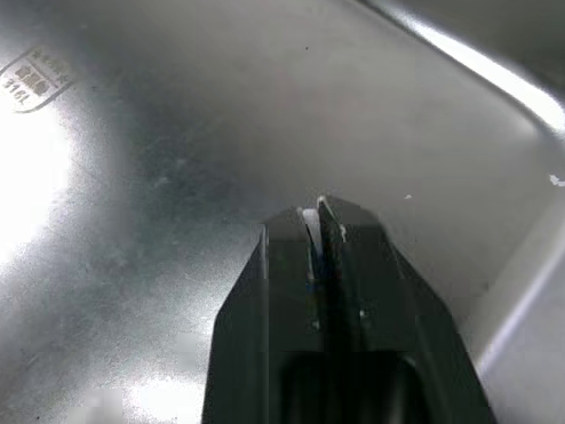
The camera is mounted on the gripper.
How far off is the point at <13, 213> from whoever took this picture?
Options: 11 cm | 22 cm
11 cm
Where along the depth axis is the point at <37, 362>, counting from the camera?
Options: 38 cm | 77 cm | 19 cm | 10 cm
10 cm
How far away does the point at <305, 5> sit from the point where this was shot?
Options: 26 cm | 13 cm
13 cm
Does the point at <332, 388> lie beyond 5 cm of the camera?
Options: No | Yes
Yes
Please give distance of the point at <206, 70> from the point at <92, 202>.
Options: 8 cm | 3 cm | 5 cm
5 cm
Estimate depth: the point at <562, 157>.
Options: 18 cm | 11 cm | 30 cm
11 cm
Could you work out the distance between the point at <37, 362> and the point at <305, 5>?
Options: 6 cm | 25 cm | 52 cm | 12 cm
12 cm
